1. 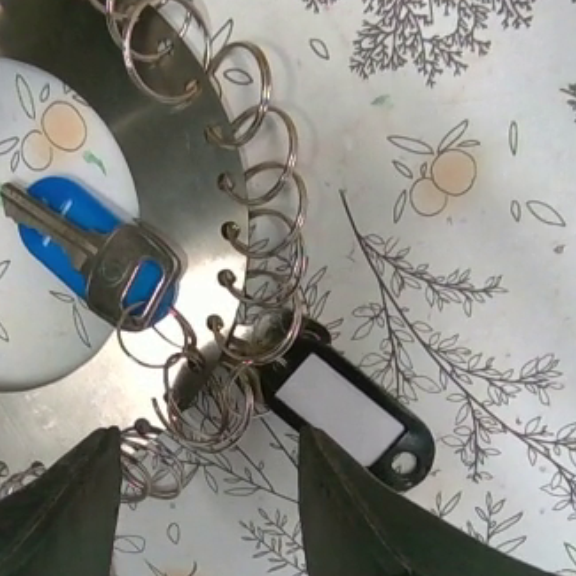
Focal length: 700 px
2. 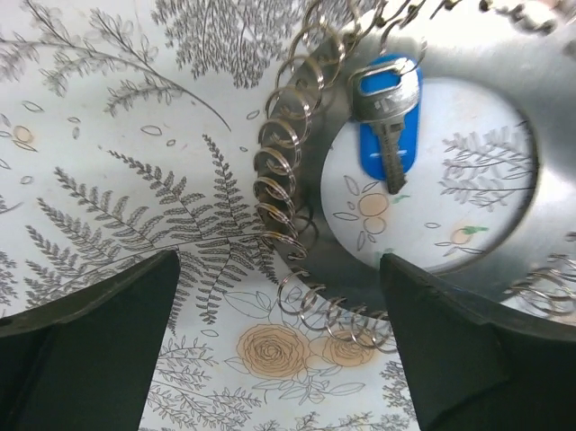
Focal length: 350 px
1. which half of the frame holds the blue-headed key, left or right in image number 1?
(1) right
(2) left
2
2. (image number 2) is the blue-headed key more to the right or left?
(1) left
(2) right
2
